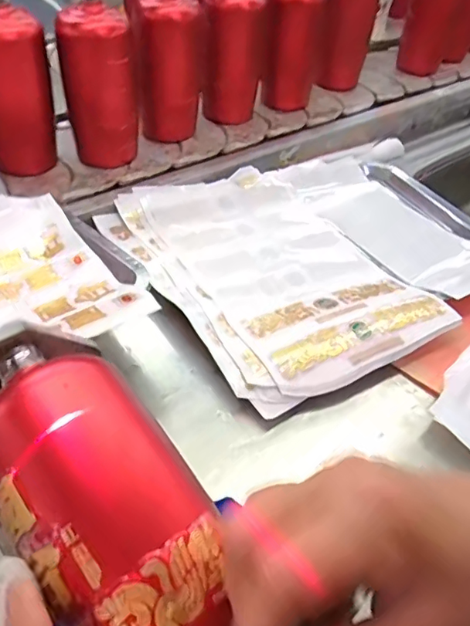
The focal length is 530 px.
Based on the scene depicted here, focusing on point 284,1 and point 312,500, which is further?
point 284,1

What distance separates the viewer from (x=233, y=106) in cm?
77.1

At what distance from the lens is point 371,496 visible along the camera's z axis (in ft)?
0.582

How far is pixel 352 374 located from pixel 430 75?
84.0 centimetres

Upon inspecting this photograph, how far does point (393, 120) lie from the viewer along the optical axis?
880 mm

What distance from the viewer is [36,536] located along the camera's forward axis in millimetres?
228

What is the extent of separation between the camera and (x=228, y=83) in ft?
2.444

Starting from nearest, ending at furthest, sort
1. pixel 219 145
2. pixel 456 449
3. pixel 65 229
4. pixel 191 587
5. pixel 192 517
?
1. pixel 191 587
2. pixel 192 517
3. pixel 456 449
4. pixel 65 229
5. pixel 219 145

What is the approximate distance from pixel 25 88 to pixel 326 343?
420mm

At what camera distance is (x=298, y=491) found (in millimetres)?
193

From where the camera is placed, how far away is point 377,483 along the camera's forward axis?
0.599 feet

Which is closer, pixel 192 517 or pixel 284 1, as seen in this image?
pixel 192 517

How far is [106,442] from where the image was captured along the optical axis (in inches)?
10.26

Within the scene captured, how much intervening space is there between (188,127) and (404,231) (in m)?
0.322

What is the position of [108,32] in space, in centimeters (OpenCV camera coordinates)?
(-13.3, -29.5, 55.3)

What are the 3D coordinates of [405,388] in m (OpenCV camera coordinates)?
(0.142, 0.063, 0.446)

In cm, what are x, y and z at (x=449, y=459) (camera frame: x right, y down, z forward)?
(16.0, 11.0, 40.2)

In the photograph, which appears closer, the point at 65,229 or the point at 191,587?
the point at 191,587

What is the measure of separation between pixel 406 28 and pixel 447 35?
9.1 cm

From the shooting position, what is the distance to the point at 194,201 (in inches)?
24.12

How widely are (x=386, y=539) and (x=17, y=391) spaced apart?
0.600ft

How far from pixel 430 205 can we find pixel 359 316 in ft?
0.872

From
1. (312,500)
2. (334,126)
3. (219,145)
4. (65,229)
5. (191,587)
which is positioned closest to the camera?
(312,500)
